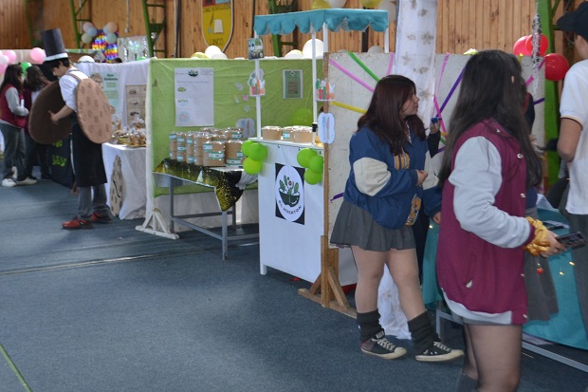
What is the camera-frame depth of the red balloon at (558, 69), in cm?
506.6
